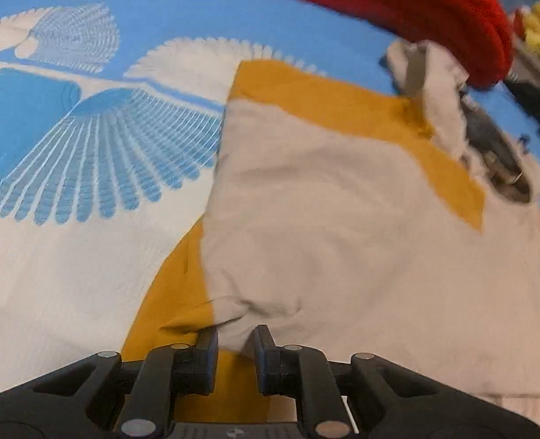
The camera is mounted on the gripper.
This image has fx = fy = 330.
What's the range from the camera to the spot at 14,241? 0.165 m.
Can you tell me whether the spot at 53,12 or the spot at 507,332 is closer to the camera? The spot at 507,332.
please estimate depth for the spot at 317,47 0.409 m.
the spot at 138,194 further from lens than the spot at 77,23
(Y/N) N.
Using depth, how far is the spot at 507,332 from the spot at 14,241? 0.392 m.
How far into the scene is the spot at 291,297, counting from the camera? 0.165 m.
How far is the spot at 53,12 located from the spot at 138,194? 0.356 m.
